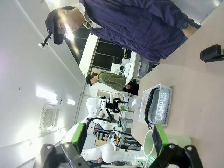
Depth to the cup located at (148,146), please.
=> 38.0 cm
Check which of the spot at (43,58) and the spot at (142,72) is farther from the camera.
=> the spot at (142,72)
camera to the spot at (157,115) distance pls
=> 57.8 cm
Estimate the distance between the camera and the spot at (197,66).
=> 41.3 cm
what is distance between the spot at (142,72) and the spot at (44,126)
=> 288.8 cm
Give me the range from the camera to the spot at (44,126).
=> 271.9 cm
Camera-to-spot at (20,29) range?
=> 142.9 cm
